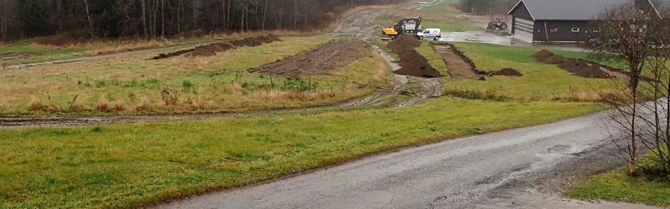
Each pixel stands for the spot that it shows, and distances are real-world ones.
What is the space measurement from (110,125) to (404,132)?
8.87 meters

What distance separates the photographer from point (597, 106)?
2511cm

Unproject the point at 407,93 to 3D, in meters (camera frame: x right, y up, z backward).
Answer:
(4.11, 0.64, -30.58)

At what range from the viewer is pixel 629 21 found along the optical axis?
28984mm

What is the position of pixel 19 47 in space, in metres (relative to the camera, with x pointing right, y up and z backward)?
(-33.26, 6.03, -57.22)

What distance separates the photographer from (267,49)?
176 ft

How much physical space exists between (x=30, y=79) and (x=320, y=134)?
71.1 ft

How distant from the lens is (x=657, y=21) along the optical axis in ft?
102

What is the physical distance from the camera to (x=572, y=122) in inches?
820

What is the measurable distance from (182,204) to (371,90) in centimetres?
2130

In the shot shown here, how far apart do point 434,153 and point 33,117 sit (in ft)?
44.9

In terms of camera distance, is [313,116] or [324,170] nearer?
[324,170]

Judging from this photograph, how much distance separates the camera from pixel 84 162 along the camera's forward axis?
11.4 m

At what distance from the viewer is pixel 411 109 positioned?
23.3 m

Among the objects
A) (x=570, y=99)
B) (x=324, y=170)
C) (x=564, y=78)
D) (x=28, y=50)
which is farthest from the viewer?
(x=28, y=50)

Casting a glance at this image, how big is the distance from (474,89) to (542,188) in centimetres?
1955

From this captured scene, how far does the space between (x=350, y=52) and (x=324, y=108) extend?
27674mm

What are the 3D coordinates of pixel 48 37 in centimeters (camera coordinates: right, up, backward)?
(-3328, 780, -6316)

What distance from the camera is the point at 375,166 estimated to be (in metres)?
13.1

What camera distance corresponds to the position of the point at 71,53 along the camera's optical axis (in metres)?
51.4

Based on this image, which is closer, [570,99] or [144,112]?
[144,112]

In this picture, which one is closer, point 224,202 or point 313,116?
point 224,202

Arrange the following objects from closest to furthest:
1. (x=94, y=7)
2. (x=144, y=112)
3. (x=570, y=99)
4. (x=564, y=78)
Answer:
(x=144, y=112), (x=570, y=99), (x=564, y=78), (x=94, y=7)
